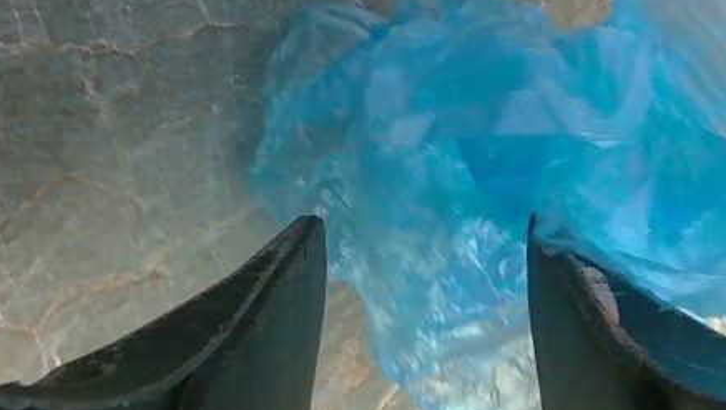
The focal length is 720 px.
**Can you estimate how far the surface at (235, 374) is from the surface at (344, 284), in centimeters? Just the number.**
15.3

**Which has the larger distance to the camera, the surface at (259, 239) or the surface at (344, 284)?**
surface at (344, 284)

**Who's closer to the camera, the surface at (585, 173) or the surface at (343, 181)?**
surface at (585, 173)

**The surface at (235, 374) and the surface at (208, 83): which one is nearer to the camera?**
surface at (235, 374)

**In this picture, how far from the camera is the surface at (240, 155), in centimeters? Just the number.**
19.0

